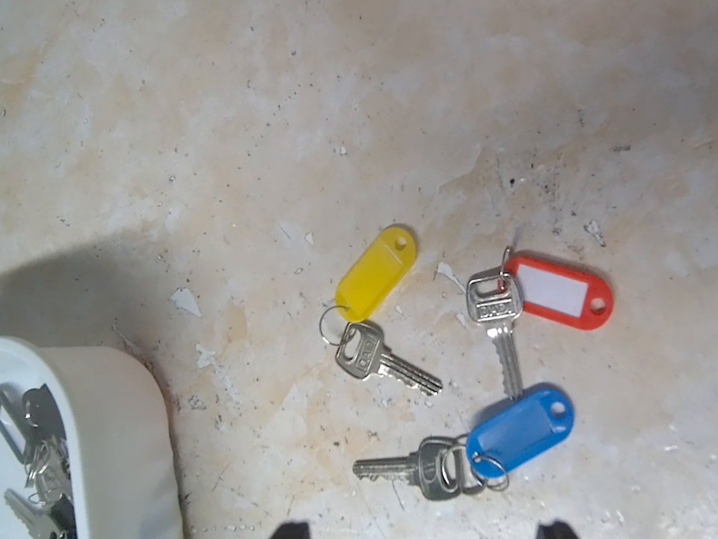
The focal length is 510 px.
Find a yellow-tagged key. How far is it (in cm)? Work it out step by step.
Pixel: (387, 261)
Edges: (341, 315), (410, 233)
Apparent span = √((410 - 341)² + (315 - 233)²) = 107 px
Actual span ≈ 4.9 cm
Distance = focal length · actual span / apparent span = 510 · 4.9 / 107 = 23.4 cm
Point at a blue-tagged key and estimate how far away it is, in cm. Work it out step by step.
Pixel: (529, 428)
Edges: (470, 461), (570, 402)
Apparent span = √((570 - 470)² + (461 - 402)²) = 116 px
Actual span ≈ 4.8 cm
Distance = focal length · actual span / apparent span = 510 · 4.8 / 116 = 21.1 cm
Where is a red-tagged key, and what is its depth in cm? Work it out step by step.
Pixel: (563, 296)
Edges: (516, 279), (612, 309)
Apparent span = √((612 - 516)² + (309 - 279)²) = 101 px
Actual span ≈ 4.0 cm
Distance = focal length · actual span / apparent span = 510 · 4.0 / 101 = 20.2 cm
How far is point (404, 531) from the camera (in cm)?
23.3
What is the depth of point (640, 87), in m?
0.21
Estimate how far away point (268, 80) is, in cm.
26.3
